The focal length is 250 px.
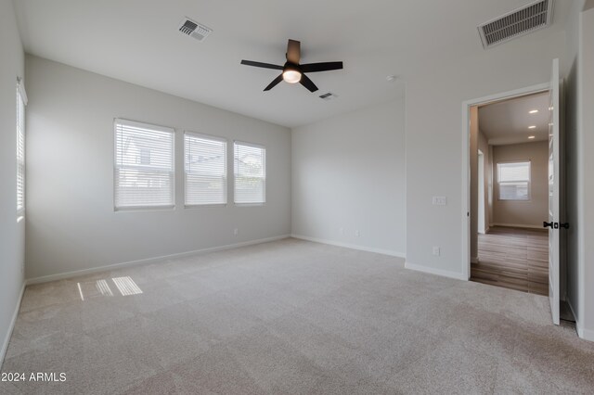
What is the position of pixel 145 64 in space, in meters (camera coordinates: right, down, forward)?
(-2.15, -1.89, 3.60)

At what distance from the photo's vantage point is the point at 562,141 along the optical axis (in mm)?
2908

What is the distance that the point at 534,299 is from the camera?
2.94m

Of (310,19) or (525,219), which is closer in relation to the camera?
(310,19)

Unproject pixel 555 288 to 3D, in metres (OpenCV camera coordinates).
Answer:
(2.38, 0.84, 2.34)

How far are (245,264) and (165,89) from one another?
3.37 metres

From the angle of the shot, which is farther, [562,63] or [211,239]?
[211,239]

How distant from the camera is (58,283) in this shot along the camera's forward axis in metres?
3.43

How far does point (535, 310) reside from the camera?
104 inches

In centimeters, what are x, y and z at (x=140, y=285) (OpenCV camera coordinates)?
(-209, 117, 338)

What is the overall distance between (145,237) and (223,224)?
1527mm

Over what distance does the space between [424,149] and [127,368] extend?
430 cm

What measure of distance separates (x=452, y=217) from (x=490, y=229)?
21.0 feet

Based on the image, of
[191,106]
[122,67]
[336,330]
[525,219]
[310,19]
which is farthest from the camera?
[525,219]

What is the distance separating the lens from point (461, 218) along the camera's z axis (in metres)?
3.58

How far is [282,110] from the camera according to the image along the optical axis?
5523 mm

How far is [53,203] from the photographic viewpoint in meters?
3.51

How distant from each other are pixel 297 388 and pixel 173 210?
4007mm

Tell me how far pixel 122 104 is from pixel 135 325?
3.48 meters

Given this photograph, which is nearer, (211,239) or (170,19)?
(170,19)

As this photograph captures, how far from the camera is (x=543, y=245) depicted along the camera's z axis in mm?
5926

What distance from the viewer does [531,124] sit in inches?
264

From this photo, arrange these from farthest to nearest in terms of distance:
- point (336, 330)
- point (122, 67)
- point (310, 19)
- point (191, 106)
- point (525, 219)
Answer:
point (525, 219), point (191, 106), point (122, 67), point (310, 19), point (336, 330)
